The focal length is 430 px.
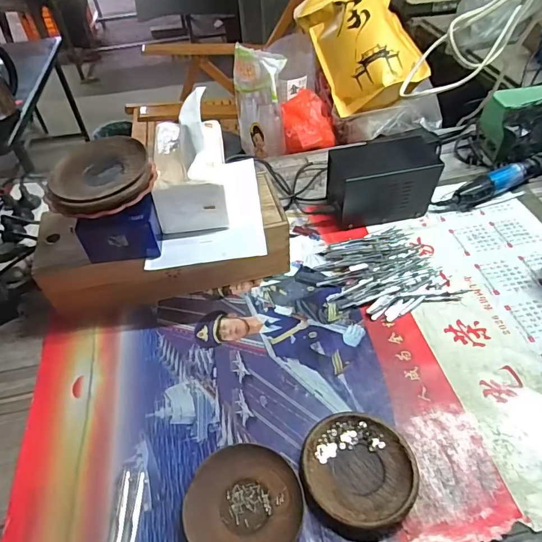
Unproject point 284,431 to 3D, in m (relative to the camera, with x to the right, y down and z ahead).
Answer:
(0.016, 0.181, 0.481)

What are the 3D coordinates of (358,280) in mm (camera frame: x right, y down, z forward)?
(128, 14, 620)

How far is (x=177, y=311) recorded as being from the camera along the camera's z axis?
2.006 ft

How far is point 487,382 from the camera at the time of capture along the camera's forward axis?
1.669 ft

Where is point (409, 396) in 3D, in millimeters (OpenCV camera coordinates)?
(163, 148, 502)

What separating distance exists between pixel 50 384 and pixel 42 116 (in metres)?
2.04

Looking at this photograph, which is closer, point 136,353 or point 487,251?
point 136,353

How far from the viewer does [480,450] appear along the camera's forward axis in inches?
17.80

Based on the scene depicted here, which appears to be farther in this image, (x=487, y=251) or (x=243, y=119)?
(x=243, y=119)

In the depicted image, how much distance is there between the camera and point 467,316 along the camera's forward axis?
57.5cm

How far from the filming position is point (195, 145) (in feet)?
1.62

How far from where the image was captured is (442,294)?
597mm

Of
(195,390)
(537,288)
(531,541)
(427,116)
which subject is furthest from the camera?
(427,116)

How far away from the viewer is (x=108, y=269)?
1.832ft

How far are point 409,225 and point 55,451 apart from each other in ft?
1.94

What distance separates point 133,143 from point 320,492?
0.46m

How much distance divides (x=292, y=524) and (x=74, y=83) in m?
2.63

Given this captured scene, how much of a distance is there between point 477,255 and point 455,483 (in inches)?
13.81

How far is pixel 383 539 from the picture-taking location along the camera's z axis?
401 mm

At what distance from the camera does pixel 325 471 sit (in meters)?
0.44

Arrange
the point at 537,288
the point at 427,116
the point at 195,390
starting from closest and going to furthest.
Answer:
the point at 195,390, the point at 537,288, the point at 427,116

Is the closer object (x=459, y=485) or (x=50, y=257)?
(x=459, y=485)

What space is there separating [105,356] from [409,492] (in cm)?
39.7
